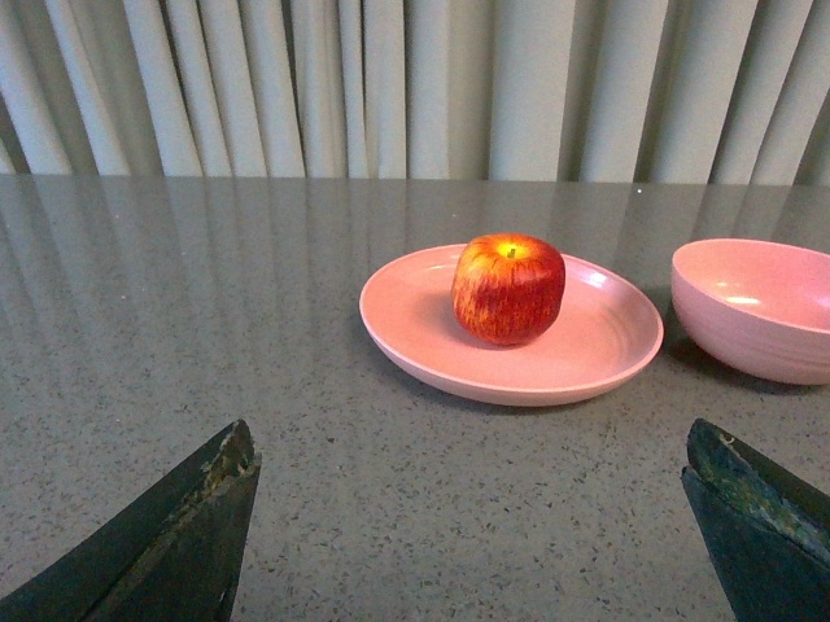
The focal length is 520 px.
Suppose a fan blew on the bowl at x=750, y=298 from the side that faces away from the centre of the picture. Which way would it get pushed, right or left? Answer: left
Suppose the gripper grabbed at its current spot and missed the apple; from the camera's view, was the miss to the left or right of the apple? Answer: left
